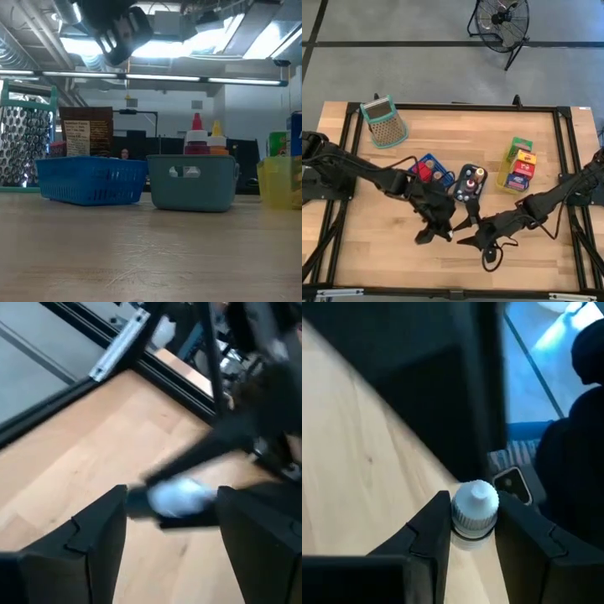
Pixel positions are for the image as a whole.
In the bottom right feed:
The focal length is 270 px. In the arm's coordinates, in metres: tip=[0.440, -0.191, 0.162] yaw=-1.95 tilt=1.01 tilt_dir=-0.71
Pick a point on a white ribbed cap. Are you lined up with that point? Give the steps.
White ribbed cap: pixel (474, 506)
Going straight down, the gripper lands at: (371, 571)
Offset right in the image: about -0.010 m, ignoring height (the point only appears right of the landing spot because of the viewpoint)
Offset up in the image: about -0.010 m, ignoring height (the point only appears above the landing spot because of the viewpoint)
Image right, in the arm's axes = (cos(yaw), sin(yaw)) = (cos(-1.95), sin(-1.95)) = (-0.370, -0.929)
Image up, in the arm's axes = (-sin(yaw), cos(yaw)) = (0.929, -0.370)
Move = offset right * image right + offset up * image up = -0.010 * (-0.370, -0.929) + (-0.010) * (0.929, -0.370) = (-0.006, 0.013) m
Target = tip + move = (0.440, -0.191) + (-0.006, 0.013) = (0.434, -0.178) m
Length of the move = sqrt((-0.006)^2 + 0.013^2) = 0.014 m
Lined up (within 0.02 m)? 0.014 < 0.02, so yes
